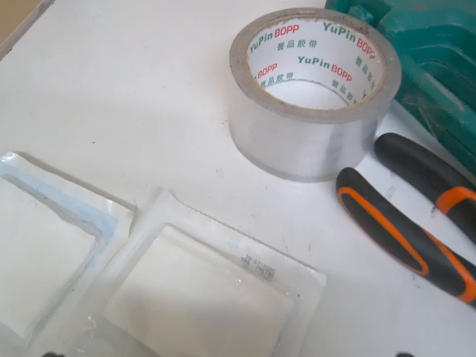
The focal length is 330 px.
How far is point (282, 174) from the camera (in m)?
0.194
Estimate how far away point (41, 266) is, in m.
0.164
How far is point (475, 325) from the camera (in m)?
0.151
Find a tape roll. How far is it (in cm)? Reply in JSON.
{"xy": [316, 69], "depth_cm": 23.0}
